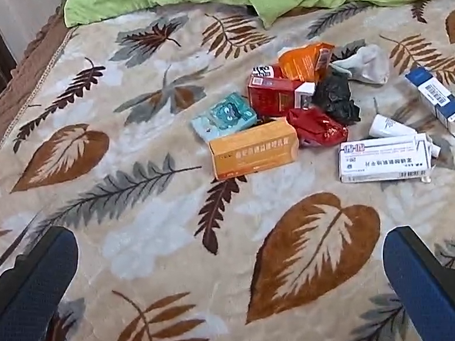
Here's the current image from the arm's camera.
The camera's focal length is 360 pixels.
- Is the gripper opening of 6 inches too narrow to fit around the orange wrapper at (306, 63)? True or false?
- false
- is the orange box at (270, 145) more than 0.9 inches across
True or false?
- true
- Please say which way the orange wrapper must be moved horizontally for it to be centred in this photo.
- left
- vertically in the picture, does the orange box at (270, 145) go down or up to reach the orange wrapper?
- up
